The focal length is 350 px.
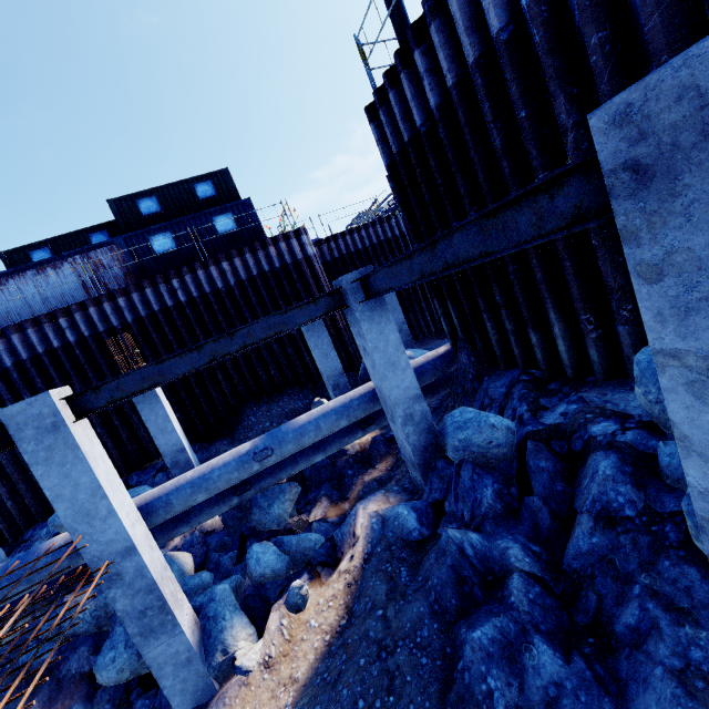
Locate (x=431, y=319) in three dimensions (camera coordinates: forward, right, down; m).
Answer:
(22.02, 4.78, -2.17)

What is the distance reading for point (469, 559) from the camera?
4121 mm

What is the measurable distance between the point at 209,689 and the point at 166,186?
20.0m

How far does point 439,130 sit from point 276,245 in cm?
1035

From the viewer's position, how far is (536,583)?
12.1ft

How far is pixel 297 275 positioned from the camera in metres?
15.4

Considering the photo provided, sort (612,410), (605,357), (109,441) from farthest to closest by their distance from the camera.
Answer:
(109,441), (605,357), (612,410)

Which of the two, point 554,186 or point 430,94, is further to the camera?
point 430,94

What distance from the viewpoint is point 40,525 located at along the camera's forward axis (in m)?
12.5

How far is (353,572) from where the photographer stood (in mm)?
5723

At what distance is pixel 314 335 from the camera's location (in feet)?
35.6

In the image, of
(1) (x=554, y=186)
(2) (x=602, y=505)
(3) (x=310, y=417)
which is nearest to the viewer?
(1) (x=554, y=186)

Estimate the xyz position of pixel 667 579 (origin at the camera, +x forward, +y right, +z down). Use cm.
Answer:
(290, 256, 185)

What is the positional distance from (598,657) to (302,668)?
3.67 metres

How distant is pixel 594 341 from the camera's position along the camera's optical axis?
5.00 m

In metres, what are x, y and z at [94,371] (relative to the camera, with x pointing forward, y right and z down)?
(13.16, -9.64, 0.64)

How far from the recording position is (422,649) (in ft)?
12.2

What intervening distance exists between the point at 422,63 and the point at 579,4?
106 inches

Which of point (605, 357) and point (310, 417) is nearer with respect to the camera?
point (605, 357)

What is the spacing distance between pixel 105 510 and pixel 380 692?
4.18 m

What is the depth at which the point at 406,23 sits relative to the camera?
6723mm

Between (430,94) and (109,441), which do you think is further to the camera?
(109,441)

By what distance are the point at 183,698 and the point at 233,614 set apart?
3.78 feet
